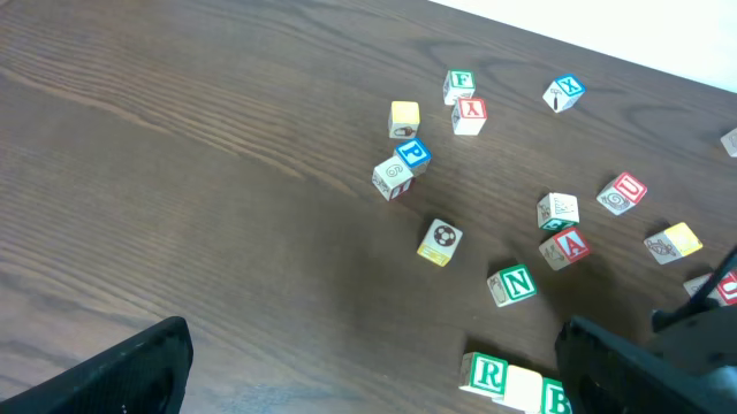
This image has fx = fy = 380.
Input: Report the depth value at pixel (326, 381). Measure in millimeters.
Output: 321 millimeters or so.
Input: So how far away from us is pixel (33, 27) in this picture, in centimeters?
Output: Approximately 46.5 centimeters.
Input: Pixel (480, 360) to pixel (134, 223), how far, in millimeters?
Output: roughly 349 millimeters
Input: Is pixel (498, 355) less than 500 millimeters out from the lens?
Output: Yep.
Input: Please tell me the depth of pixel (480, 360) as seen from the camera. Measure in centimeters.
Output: It's roughly 31.1 centimeters from the lens.
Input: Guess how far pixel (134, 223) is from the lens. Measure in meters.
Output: Close to 0.367 meters.
